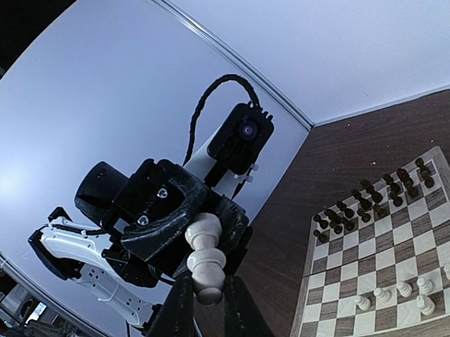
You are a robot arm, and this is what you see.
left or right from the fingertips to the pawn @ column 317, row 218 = right
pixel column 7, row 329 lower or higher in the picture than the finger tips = lower
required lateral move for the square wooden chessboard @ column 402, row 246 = right
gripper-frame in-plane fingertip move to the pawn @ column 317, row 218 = 20.4 cm right; 20.8 cm down
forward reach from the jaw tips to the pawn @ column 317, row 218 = 29.1 cm
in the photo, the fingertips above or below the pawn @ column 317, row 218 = below
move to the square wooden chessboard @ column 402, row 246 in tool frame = 26.4 cm right; 14.4 cm down; 13.2 cm forward
